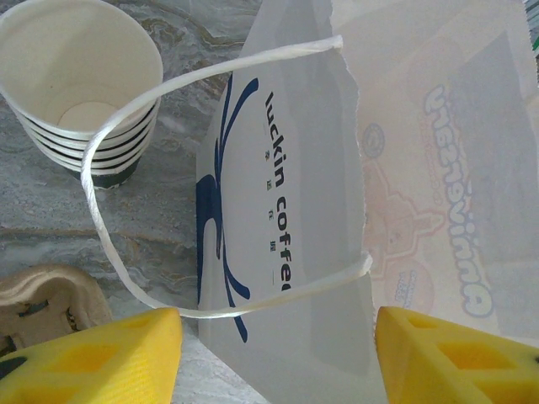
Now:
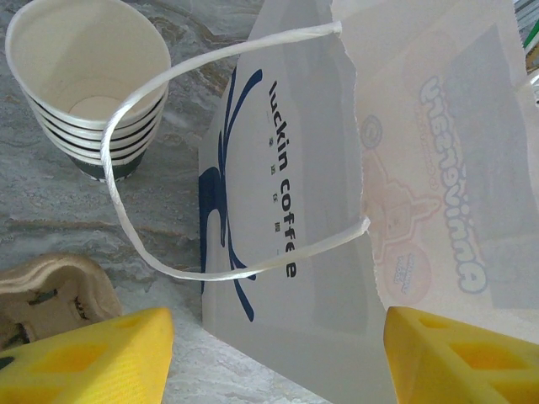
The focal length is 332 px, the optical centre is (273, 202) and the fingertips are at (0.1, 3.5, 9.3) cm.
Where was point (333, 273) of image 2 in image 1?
[331, 304]
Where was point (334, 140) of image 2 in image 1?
[332, 160]
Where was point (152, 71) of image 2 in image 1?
[144, 80]
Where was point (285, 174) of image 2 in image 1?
[282, 191]
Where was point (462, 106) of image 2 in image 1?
[469, 118]
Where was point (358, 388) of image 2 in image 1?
out of view
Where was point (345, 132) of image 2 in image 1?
[345, 154]
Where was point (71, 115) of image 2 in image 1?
[59, 127]
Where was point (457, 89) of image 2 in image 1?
[464, 100]
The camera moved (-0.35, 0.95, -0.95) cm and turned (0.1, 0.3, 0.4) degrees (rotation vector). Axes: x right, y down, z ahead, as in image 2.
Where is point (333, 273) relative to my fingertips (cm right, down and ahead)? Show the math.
Match in image 1: (331, 304)
Lens distortion: small
Without the rotation = (331, 304) rotated by (-0.1, -0.3, -0.4) degrees = (330, 304)
Parallax in y = 304 − 273 = 31 px
Pixels from centre = 304 − 202 = 102 px
Depth = (focal length × move down − pixels from centre × move ahead) ÷ parallax = (332 × 0.95 − 102 × (-0.95)) ÷ 31 = (315.4 − (-96.9)) ÷ 31 = 412.3 ÷ 31 = 13.3 cm
Right of the camera = (x − centre x) × depth ÷ focal length = (333 − 273) × 13.3 ÷ 332 = 2.4 cm
Down from the camera = (y − centre y) × depth ÷ focal length = (273 − 202) × 13.3 ÷ 332 = 2.8 cm
Offset = (right, down, depth) − fingertips = (2.4, 2.8, 13.3) − (0.1, 3.5, 9.3) = (2.3, -0.7, 4.0) cm
Is that point where the fingertips would close? no
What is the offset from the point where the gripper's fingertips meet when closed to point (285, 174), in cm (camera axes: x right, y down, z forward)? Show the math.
Match in image 1: (282, 191)
Lens distortion: small
Without the rotation = (282, 191) rotated by (-0.1, -0.3, -0.4) degrees = (280, 192)
Parallax in y = 192 − 174 = 18 px
Pixels from centre = 192 − 202 = -10 px
Depth = (focal length × move down − pixels from centre × move ahead) ÷ parallax = (332 × 0.95 − (-10) × (-0.95)) ÷ 18 = (315.4 − 9.5) ÷ 18 = 305.9 ÷ 18 = 17.0 cm
Right of the camera = (x − centre x) × depth ÷ focal length = (285 − 273) × 17.0 ÷ 332 = 0.6 cm
Down from the camera = (y − centre y) × depth ÷ focal length = (174 − 202) × 17.0 ÷ 332 = -1.4 cm
Offset = (right, down, depth) − fingertips = (0.6, -1.4, 17.0) − (0.1, 3.5, 9.3) = (0.5, -4.9, 7.7) cm
Is that point where the fingertips would close? no
